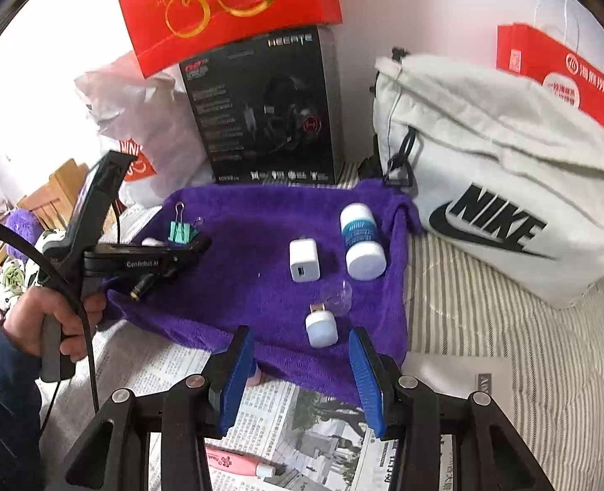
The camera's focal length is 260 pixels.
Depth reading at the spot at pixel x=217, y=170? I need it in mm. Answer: 411 mm.
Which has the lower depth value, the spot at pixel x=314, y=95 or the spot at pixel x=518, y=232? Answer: The spot at pixel x=518, y=232.
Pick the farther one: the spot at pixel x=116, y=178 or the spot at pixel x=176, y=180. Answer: The spot at pixel x=176, y=180.
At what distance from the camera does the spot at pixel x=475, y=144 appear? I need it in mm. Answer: 186 mm.
